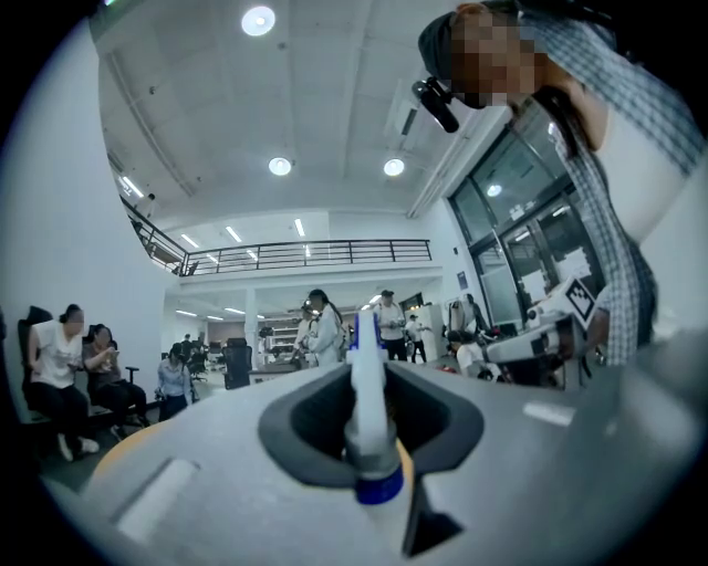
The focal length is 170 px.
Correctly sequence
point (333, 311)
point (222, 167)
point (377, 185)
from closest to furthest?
point (333, 311) < point (222, 167) < point (377, 185)

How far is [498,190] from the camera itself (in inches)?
101.66

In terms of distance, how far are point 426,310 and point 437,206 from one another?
2850mm

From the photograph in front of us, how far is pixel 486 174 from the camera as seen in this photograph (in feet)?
9.012

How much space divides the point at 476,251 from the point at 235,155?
6.134 meters

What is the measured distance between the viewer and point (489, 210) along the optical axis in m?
2.844

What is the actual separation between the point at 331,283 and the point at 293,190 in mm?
2816

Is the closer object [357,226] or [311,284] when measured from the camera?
[311,284]

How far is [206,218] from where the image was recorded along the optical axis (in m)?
3.528

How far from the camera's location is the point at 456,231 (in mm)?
3570

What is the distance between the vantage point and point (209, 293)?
121.82 inches

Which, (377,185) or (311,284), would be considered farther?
(377,185)

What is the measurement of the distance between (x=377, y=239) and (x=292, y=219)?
275.3cm

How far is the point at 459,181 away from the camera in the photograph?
324.0cm

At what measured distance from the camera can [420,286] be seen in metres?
4.949

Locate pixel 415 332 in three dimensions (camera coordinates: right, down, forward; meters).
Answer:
(1.610, 1.415, 4.322)

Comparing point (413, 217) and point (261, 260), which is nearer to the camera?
point (261, 260)

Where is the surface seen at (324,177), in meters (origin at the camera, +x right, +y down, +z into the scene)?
(-0.883, -2.871, 4.153)

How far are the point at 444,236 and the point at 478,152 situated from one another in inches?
83.69

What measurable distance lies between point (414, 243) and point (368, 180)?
88.86 inches

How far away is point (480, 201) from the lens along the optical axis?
295.0 centimetres

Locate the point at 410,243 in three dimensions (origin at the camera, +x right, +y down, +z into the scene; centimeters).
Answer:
(153.0, -104.3, 451.1)

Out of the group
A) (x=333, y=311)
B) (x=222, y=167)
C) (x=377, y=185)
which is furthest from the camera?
(x=377, y=185)
